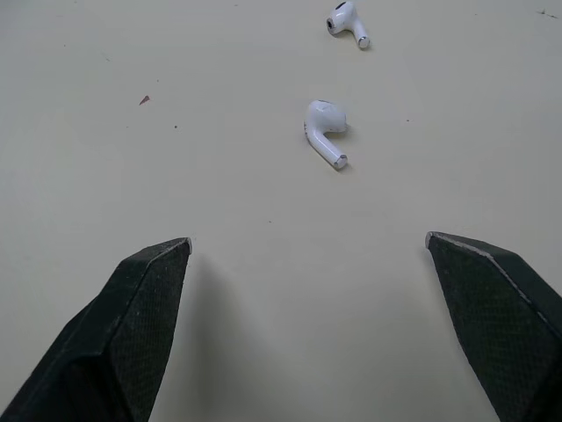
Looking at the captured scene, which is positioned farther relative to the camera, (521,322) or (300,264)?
(300,264)

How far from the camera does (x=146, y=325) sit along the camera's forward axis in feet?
0.225

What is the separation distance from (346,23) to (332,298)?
0.475 ft

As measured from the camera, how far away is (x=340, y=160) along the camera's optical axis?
125 mm

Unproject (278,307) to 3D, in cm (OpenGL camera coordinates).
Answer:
(-0.1, -2.7, -10.1)

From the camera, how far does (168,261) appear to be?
8.3 cm

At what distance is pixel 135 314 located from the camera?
0.211 ft

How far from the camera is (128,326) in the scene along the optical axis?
6.2cm

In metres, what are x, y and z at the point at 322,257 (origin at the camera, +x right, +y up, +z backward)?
(0.013, -0.014, -0.109)

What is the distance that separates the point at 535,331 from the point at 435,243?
3.6cm

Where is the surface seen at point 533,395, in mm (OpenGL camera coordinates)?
(45, -32, -60)

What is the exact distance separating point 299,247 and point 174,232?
0.043 meters

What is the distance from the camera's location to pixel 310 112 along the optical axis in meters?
0.131

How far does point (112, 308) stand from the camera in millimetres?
61

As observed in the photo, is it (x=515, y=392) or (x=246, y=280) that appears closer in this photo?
(x=515, y=392)

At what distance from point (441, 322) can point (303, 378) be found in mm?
42

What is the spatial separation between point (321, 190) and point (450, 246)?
49mm

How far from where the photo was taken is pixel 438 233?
0.318 ft

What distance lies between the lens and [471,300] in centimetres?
7.8

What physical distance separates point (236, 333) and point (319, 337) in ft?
0.077
